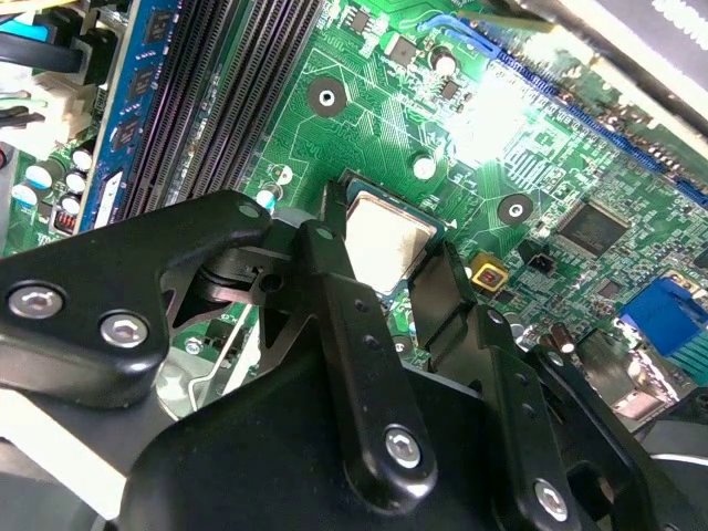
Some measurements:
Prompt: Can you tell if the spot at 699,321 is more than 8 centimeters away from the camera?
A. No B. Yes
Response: B. Yes

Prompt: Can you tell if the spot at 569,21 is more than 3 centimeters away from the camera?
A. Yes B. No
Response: A. Yes

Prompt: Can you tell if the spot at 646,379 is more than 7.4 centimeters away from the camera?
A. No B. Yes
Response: B. Yes

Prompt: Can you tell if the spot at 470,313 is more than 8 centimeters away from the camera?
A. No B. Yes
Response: B. Yes

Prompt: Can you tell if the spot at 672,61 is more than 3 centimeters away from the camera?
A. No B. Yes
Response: B. Yes

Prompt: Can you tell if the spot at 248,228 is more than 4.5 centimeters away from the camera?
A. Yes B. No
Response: A. Yes

